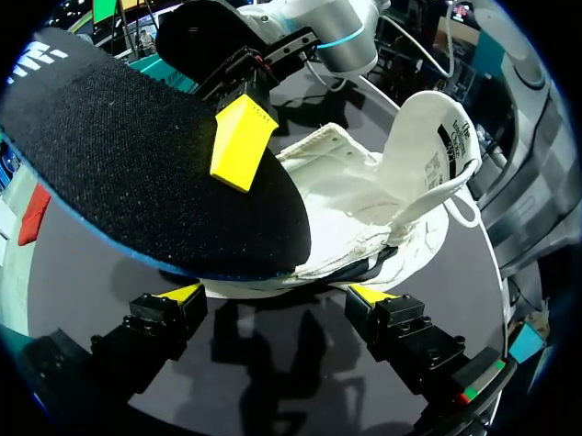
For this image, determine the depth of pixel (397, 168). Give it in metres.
0.124 metres from the camera.
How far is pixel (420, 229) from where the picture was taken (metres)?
0.149 metres from the camera.
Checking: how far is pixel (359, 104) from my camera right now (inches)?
I'd say 16.6 inches.
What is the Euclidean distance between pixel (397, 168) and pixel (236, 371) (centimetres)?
Looks like 21.5 centimetres.
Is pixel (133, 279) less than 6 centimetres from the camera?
no
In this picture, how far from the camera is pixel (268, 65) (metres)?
Approximately 0.103 metres.
